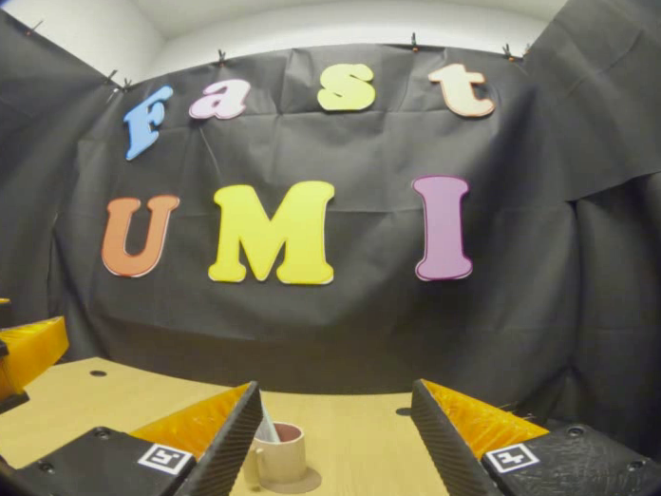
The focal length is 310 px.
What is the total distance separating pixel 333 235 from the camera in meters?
0.800

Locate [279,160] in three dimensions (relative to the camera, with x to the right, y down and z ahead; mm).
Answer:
(-155, -301, 890)

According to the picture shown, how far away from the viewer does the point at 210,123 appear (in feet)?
3.182

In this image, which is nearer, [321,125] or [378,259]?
[378,259]

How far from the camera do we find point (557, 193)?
2.369ft

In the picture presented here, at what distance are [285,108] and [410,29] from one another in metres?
1.230

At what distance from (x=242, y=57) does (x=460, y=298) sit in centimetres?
132.9

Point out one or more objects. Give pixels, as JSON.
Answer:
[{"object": "round coaster", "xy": [299, 486]}]

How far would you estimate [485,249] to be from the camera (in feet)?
2.430

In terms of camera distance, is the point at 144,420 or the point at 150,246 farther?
the point at 150,246

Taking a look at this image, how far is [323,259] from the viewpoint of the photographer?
0.789 metres

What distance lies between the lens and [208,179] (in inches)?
35.81

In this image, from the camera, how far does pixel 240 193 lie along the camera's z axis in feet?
2.863

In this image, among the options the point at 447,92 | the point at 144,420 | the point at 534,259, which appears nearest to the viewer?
the point at 144,420

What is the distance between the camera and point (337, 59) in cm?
97.2

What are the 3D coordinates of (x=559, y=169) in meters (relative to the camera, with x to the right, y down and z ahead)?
(0.705, -0.278, 0.724)

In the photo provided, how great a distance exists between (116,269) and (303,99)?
934 millimetres

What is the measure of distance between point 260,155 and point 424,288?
65.3 cm
